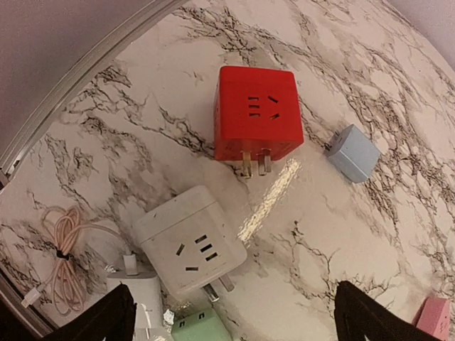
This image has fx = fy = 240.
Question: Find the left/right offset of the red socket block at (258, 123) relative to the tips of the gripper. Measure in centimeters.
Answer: 1.6 cm to the right, more or less.

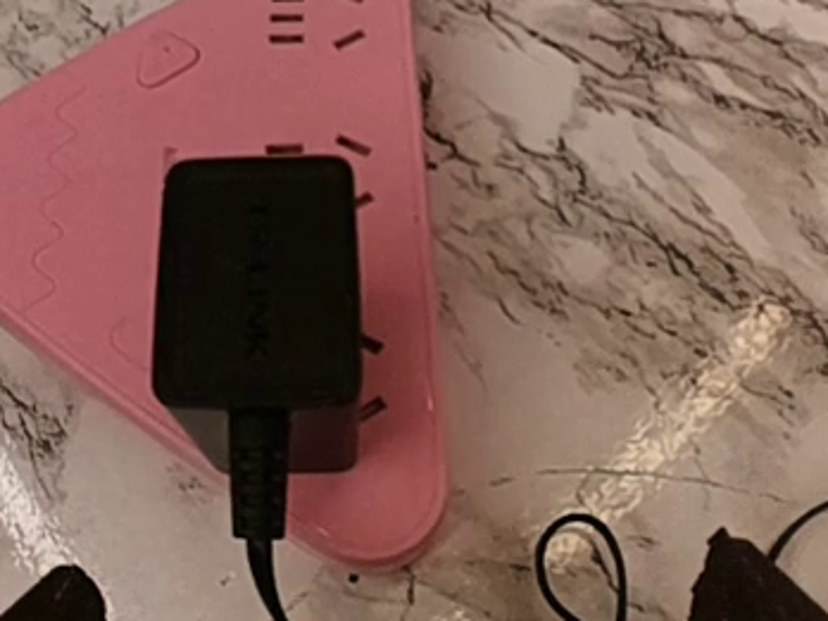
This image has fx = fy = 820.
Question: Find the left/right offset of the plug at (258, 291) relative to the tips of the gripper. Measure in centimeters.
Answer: 1.6 cm to the left, more or less.

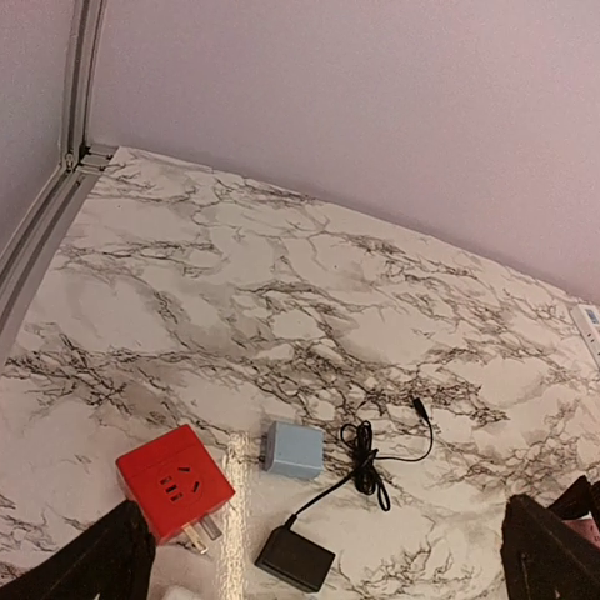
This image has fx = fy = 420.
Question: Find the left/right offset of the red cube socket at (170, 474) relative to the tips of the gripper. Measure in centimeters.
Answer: 9.8 cm to the left, more or less.

